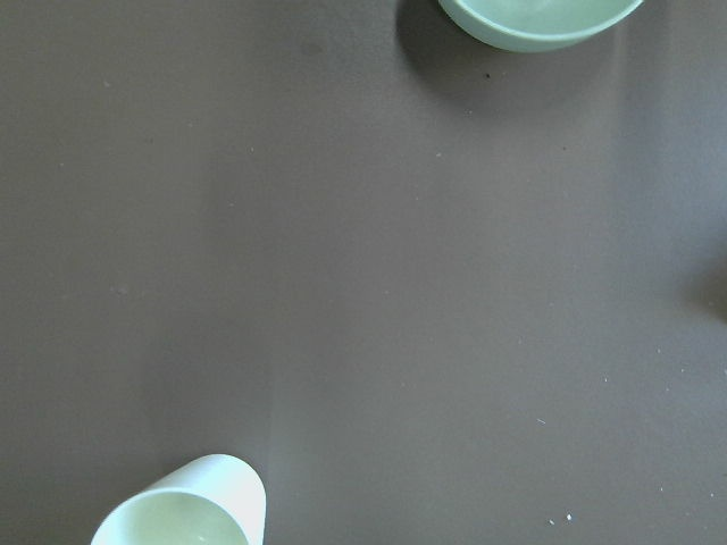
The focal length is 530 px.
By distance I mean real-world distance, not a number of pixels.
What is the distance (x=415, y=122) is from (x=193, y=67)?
0.462ft

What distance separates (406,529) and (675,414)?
0.589 ft

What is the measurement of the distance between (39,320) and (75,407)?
5.7 cm

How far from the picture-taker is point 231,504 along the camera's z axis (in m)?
0.246

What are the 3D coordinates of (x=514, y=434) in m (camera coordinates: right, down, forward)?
(0.091, 0.100, 0.320)

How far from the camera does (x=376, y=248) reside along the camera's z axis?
32.2 cm

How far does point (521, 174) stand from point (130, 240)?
0.244 m

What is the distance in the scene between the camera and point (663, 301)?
1.064 ft

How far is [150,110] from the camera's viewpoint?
1.060 feet

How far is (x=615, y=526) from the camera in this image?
0.320 metres

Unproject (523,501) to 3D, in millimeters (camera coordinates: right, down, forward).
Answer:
(96, 140, 319)

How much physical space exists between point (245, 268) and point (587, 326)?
0.698 feet

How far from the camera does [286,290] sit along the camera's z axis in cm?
32.1

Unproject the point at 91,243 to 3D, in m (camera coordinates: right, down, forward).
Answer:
(-0.167, -0.017, 0.320)

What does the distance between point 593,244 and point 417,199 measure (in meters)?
0.112

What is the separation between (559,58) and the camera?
1.076ft

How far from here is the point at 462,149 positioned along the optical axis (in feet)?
1.067

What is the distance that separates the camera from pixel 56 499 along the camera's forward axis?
1.034 ft
